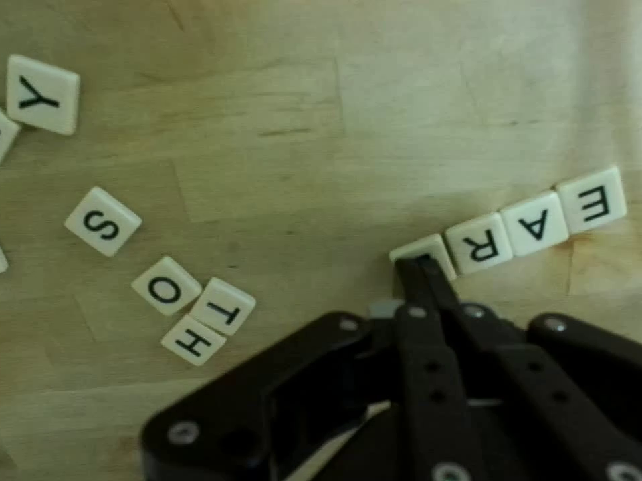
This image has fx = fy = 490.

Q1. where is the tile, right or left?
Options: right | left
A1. left

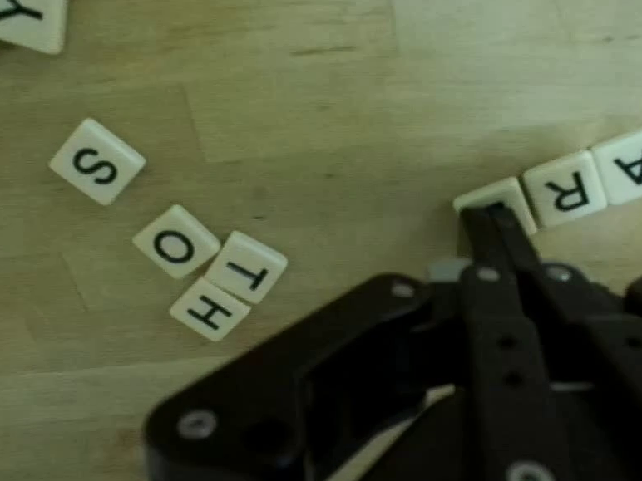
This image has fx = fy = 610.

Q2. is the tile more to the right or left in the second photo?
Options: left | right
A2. left

